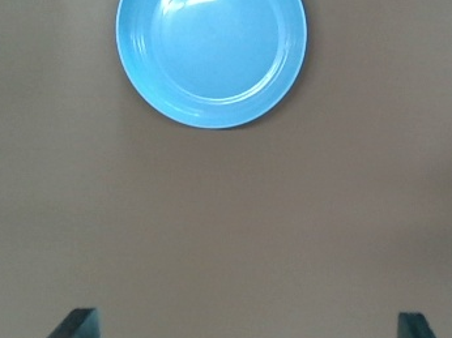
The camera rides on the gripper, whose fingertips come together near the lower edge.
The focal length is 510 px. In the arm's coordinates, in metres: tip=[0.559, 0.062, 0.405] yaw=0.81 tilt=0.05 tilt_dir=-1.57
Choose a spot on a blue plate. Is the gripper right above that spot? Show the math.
Blue plate: at (212, 31)
Spot straight below the gripper: (285, 140)
Gap right in the image: about -0.078 m
Gap up in the image: about 0.119 m
Image right, in the arm's axes = (cos(yaw), sin(yaw)) = (cos(0.81), sin(0.81)) = (0.689, 0.724)
Image up, in the arm's axes = (-sin(yaw), cos(yaw)) = (-0.724, 0.689)
Move = gap right * image right + gap up * image up = -0.078 * (0.689, 0.724) + 0.119 * (-0.724, 0.689) = (-0.140, 0.026) m
Target = tip + move = (0.559, 0.062) + (-0.140, 0.026) = (0.419, 0.088) m
Length of the move = sqrt((-0.140)^2 + 0.026^2) = 0.142 m
Lined up (within 0.02 m)? 0.142 >= 0.02, so no
